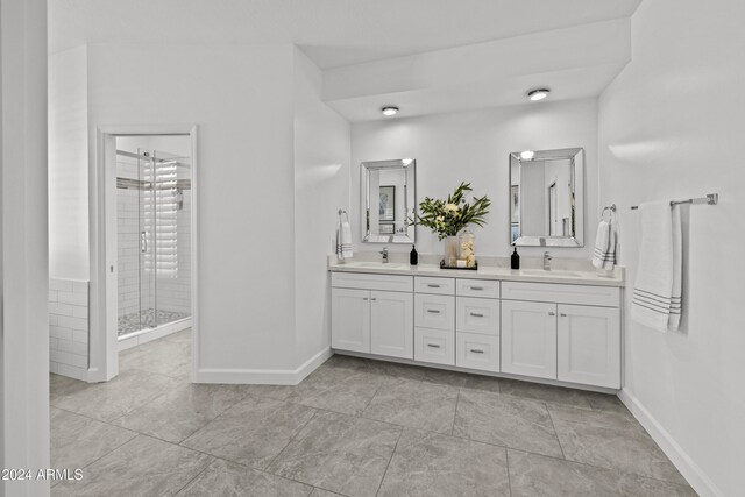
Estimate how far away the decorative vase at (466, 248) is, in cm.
325.6
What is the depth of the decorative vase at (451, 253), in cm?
326.0
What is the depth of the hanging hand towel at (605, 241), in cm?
260.9
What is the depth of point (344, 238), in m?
3.412
